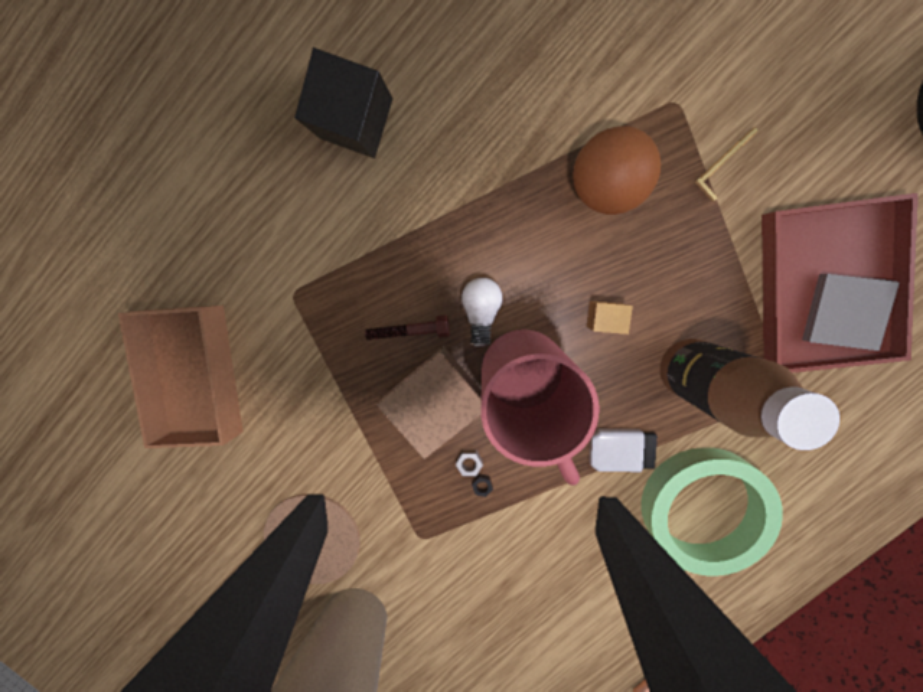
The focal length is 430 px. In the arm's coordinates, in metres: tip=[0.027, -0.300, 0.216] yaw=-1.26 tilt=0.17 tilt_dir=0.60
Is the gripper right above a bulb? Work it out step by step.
Bulb: pixel (480, 309)
Going straight down, the gripper lands at: (475, 372)
Error right in the image ≈ 0.005 m
Error up in the image ≈ 0.055 m
Image right, in the arm's axes = (cos(yaw), sin(yaw)) = (cos(-1.26), sin(-1.26)) = (0.306, -0.952)
Image up, in the arm's axes = (-sin(yaw), cos(yaw)) = (0.952, 0.306)
Move = error right × image right + error up × image up = 0.005 × (0.306, -0.952) + 0.055 × (0.952, 0.306) = (0.054, 0.012) m
Target = tip + move = (0.027, -0.300) + (0.054, 0.012) = (0.081, -0.288) m
Length of the move = √(0.054² + 0.012²) = 0.055 m
Lined up (within 0.02 m)? 0.055 ≥ 0.02, so no
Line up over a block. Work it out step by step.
Block: pixel (609, 317)
Going straight down, the gripper lands at: (475, 372)
Error right in the image ≈ 0.100 m
Error up in the image ≈ 0.049 m
Image right, in the arm's axes = (cos(yaw), sin(yaw)) = (cos(-1.26), sin(-1.26)) = (0.306, -0.952)
Image up, in the arm's axes = (-sin(yaw), cos(yaw)) = (0.952, 0.306)
Move = error right × image right + error up × image up = 0.100 × (0.306, -0.952) + 0.049 × (0.952, 0.306) = (0.077, -0.080) m
Target = tip + move = (0.027, -0.300) + (0.077, -0.080) = (0.104, -0.380) m
Length of the move = √(0.077² + (-0.080)²) = 0.111 m
Lined up before the move (within 0.02 m)? 0.111 ≥ 0.02, so no
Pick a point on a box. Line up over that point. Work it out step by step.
Box: pixel (433, 402)
Going straight down, the gripper lands at: (475, 372)
Error right in the image ≈ -0.031 m
Error up in the image ≈ -0.018 m
Image right, in the arm's axes = (cos(yaw), sin(yaw)) = (cos(-1.26), sin(-1.26)) = (0.306, -0.952)
Image up, in the arm's axes = (-sin(yaw), cos(yaw)) = (0.952, 0.306)
Move = error right × image right + error up × image up = -0.031 × (0.306, -0.952) + (-0.018) × (0.952, 0.306) = (-0.027, 0.024) m
Target = tip + move = (0.027, -0.300) + (-0.027, 0.024) = (0.000, -0.276) m
Length of the move = √((-0.027)² + 0.024²) = 0.036 m
Lined up before the move (within 0.02 m)? 0.036 ≥ 0.02, so no
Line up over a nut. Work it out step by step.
Nut: pixel (466, 469)
Going straight down, the gripper lands at: (475, 372)
Error right in the image ≈ -0.007 m
Error up in the image ≈ -0.083 m
Image right, in the arm's axes = (cos(yaw), sin(yaw)) = (cos(-1.26), sin(-1.26)) = (0.306, -0.952)
Image up, in the arm's axes = (-sin(yaw), cos(yaw)) = (0.952, 0.306)
Move = error right × image right + error up × image up = -0.007 × (0.306, -0.952) + (-0.083) × (0.952, 0.306) = (-0.081, -0.019) m
Target = tip + move = (0.027, -0.300) + (-0.081, -0.019) = (-0.054, -0.319) m
Length of the move = √((-0.081)² + (-0.019)²) = 0.083 m
Lined up before the move (within 0.02 m)? 0.083 ≥ 0.02, so no
